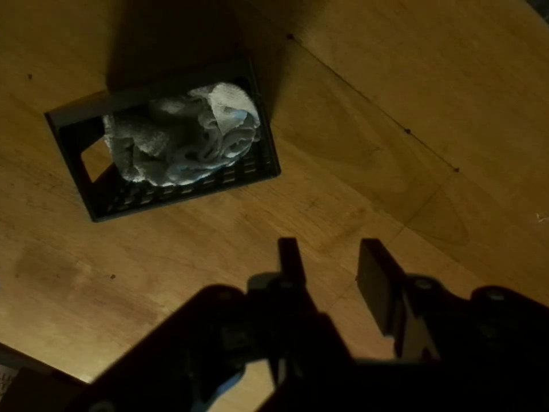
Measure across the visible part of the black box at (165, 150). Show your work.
True span: about 9.5 cm
Edge pixels: (147, 85), (180, 200)
Apparent span = sqrt((180 - 147)^2 + (200 - 85)^2) = 120 px
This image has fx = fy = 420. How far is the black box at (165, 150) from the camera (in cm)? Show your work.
Depth = focal length * true span / apparent span = 420 * 9.5 / 120 = 33.2 cm
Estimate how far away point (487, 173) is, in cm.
42.1
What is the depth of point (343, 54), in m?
0.374
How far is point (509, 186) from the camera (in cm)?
42.7
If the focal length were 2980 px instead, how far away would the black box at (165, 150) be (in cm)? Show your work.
Depth = focal length * true span / apparent span = 2980 * 9.5 / 120 = 235.9 cm
